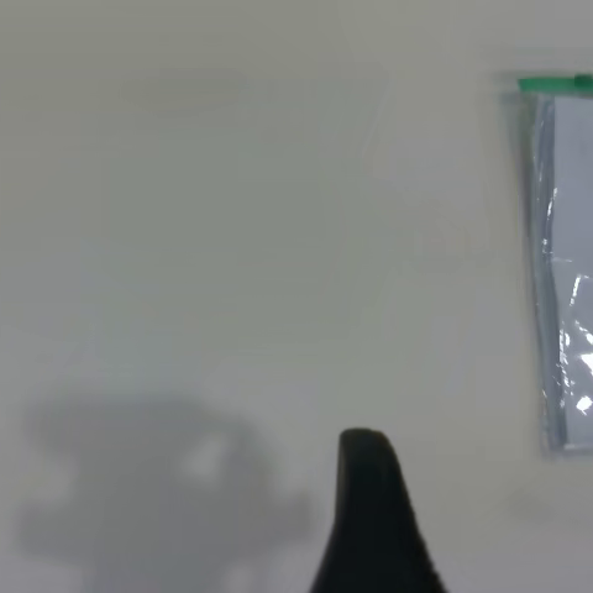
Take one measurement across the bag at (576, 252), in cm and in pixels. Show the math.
Real size ≈ 24.7 cm
Edges: (576, 75), (576, 451)
Size in pixels = 451 − 75 = 376 px
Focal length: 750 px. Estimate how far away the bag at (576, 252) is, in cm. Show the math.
Depth = focal length × real size / size in pixels = 750 × 24.7 / 376 = 49.3 cm
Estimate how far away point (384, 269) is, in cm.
47.6
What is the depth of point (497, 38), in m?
0.51
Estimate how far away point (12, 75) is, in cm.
48.2
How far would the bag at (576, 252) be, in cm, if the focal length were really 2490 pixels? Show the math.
Depth = focal length × real size / size in pixels = 2490 × 24.7 / 376 = 163.6 cm
